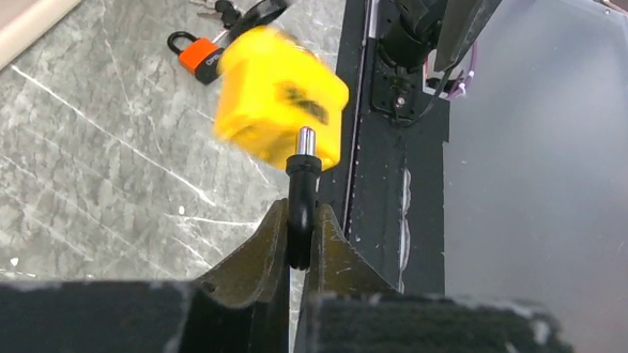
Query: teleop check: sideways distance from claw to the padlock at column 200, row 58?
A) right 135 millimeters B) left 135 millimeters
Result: B) left 135 millimeters
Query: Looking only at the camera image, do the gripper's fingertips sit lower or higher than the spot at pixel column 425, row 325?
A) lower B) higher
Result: B) higher
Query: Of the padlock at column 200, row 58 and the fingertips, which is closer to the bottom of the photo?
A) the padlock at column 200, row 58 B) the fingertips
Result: B) the fingertips
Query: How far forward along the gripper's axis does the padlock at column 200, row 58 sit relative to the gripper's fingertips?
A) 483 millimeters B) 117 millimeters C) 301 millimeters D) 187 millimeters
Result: C) 301 millimeters
